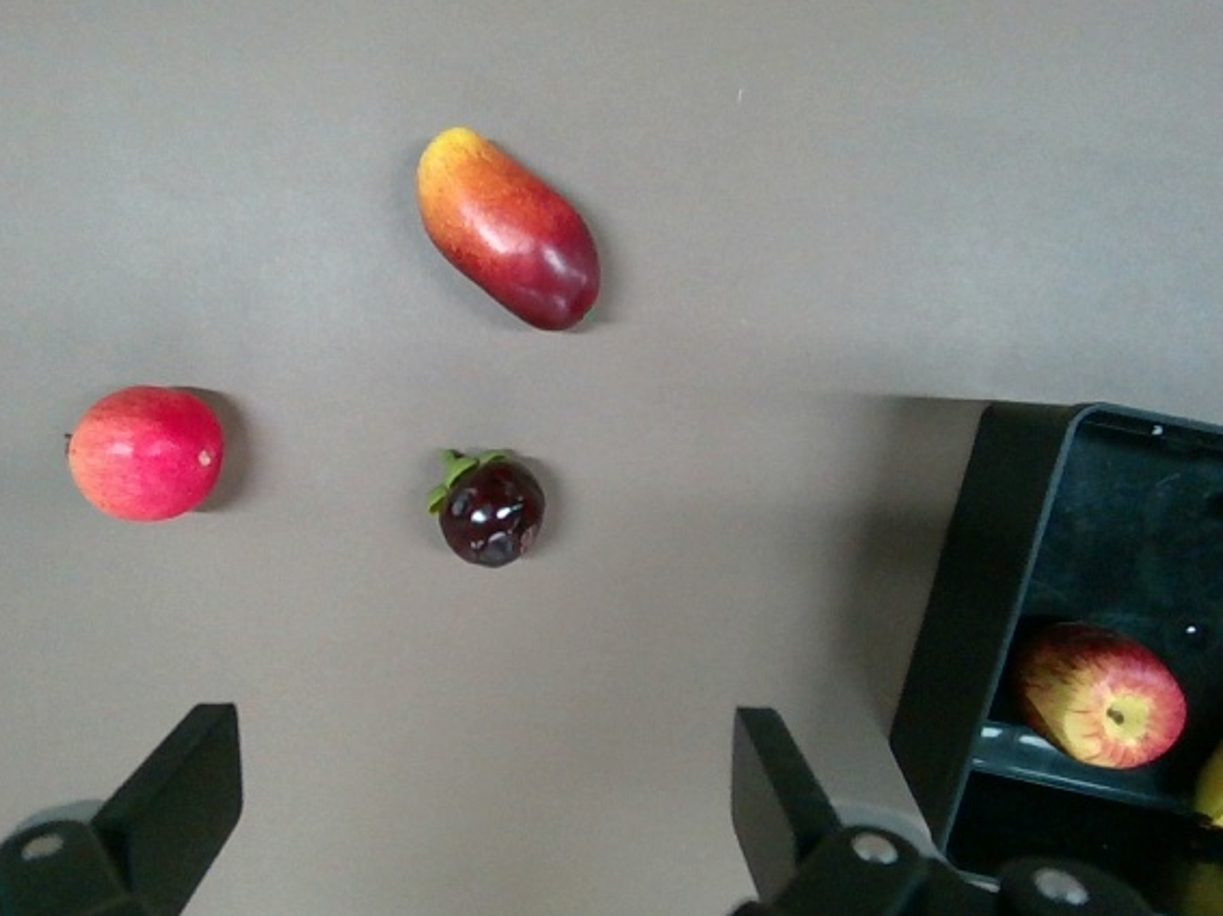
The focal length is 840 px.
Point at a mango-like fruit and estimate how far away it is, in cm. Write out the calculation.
Position in the image: (511, 232)
Endpoints: (421, 160), (595, 302)
Span in pixels = sqrt((595 - 421)^2 + (302 - 160)^2) = 225 px
True span: about 11.7 cm
Depth = focal length * true span / span in pixels = 840 * 11.7 / 225 = 43.7 cm
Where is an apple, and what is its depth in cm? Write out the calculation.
Position in the image: (145, 452)
Endpoints: (145, 385), (145, 519)
Span in pixels = 519 - 385 = 134 px
True span: about 7.4 cm
Depth = focal length * true span / span in pixels = 840 * 7.4 / 134 = 46.4 cm
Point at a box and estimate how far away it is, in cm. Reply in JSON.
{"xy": [1090, 502], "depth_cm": 48.0}
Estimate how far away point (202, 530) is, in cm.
52.1
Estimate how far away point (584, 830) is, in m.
0.535
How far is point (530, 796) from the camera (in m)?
0.534
